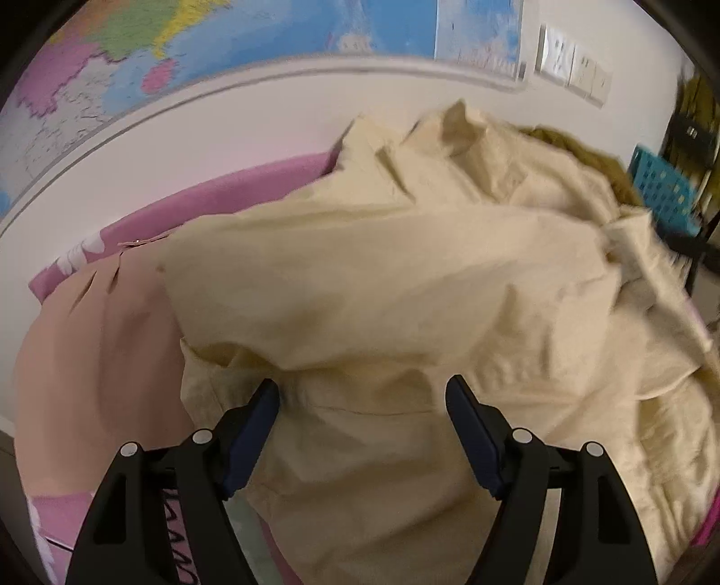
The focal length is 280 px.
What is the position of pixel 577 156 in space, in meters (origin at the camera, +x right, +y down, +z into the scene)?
(0.262, -0.179, 0.222)

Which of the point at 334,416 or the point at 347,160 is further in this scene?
the point at 347,160

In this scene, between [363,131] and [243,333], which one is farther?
[363,131]

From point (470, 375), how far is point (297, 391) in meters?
0.082

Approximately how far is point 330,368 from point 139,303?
0.435ft

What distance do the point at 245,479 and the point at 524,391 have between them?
12.6cm

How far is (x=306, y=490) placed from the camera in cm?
9.5

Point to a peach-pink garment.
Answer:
(94,341)

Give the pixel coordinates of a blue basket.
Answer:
[661,190]

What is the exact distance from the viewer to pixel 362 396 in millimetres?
112

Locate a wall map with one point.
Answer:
(225, 40)

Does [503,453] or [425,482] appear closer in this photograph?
[503,453]

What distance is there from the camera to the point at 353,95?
0.687ft

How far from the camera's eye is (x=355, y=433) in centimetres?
10.3

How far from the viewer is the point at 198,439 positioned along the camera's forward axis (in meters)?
0.065

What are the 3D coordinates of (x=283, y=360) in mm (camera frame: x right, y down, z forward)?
(-32, 23, 109)

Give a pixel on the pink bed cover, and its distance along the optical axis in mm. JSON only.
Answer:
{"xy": [251, 190], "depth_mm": 234}

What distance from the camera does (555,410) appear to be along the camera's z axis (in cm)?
10.8

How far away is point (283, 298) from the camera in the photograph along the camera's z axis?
0.117 metres

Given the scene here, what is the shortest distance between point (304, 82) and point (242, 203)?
0.130 metres

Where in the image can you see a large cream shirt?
[404, 279]

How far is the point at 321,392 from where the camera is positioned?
11.0cm
